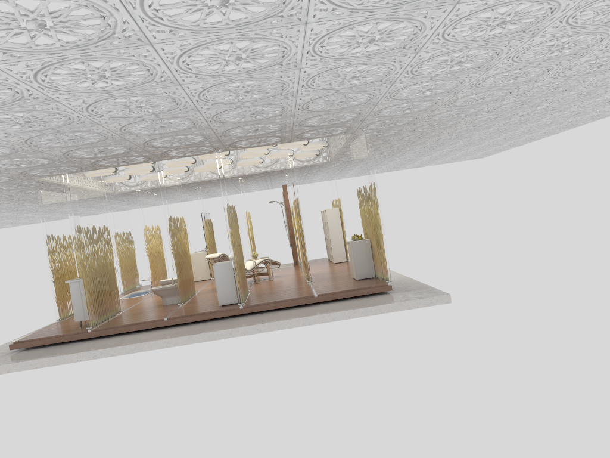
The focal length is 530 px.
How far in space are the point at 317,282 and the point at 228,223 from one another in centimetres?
259

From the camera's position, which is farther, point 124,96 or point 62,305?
point 62,305

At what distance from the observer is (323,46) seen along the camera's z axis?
485cm

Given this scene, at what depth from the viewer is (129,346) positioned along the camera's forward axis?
7697 mm

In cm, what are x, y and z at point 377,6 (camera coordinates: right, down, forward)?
(56, -172, 409)

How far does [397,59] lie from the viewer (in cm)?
562

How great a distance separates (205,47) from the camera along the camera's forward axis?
14.6 feet

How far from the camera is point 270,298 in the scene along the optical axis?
9.18 meters

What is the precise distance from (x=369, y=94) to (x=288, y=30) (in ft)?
9.78

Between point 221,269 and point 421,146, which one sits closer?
point 221,269

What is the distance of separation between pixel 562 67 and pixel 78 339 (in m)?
8.34

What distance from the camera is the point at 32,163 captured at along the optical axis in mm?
8461

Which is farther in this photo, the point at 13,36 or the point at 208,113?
the point at 208,113

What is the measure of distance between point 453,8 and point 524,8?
30.8 inches

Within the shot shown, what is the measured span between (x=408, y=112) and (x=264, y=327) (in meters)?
4.30

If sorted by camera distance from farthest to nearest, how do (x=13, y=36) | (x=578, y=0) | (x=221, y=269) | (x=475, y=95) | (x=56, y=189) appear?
(x=56, y=189) → (x=221, y=269) → (x=475, y=95) → (x=578, y=0) → (x=13, y=36)

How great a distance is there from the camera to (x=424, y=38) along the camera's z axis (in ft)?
16.6

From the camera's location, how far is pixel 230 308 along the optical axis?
8755 millimetres

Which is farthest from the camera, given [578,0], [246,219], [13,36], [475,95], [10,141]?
[246,219]

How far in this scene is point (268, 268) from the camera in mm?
12570

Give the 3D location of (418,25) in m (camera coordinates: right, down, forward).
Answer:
(1.00, -1.79, 4.65)

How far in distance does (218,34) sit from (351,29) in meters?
1.15

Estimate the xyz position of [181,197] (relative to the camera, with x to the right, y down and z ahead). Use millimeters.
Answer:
(-2703, -697, 11551)
